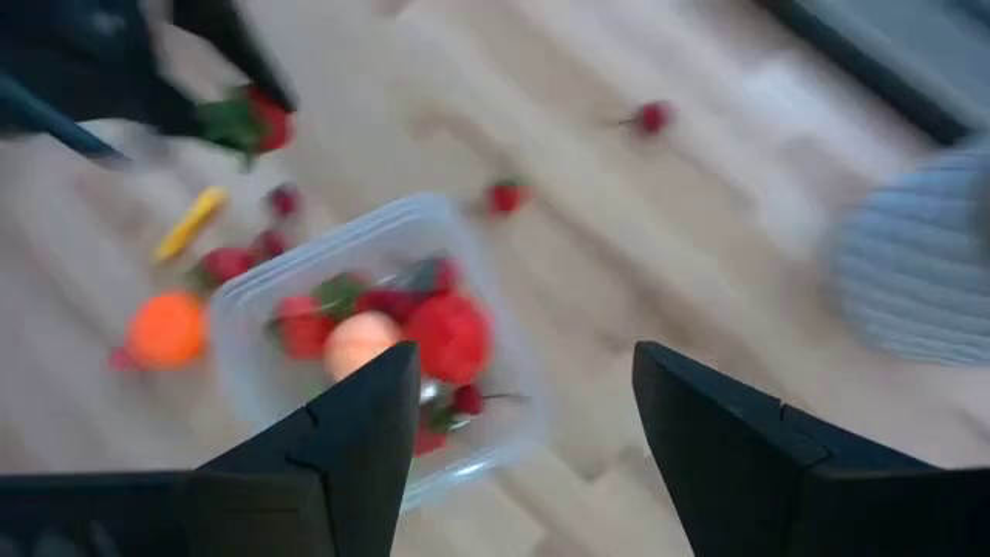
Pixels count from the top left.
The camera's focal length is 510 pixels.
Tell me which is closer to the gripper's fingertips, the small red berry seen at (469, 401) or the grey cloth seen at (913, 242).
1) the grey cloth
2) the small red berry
2) the small red berry
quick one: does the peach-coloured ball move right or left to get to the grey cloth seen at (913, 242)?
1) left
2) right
2) right
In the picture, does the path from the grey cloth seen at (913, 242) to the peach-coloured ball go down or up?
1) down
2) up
1) down
